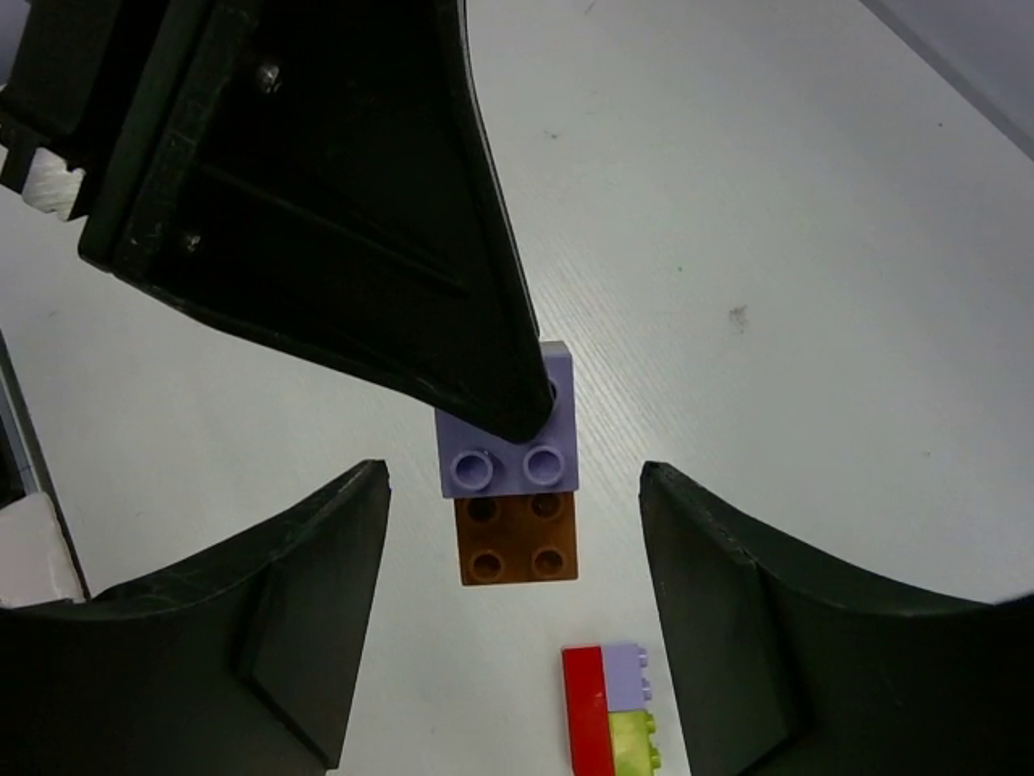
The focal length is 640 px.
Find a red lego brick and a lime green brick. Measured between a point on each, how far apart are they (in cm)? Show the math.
Red lego brick: pixel (584, 662), depth ≈ 32.6 cm
Lime green brick: pixel (640, 726), depth ≈ 31.4 cm
Offset in the image plane ≈ 3.9 cm
Depth offset = 32.6 − 31.4 = 1.2 cm
Total distance = √(offset in the image plane² + depth offset²) = √(3.9² + 1.2²) = 4.1 cm
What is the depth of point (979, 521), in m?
0.37
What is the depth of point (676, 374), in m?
0.41
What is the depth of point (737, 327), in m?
0.42
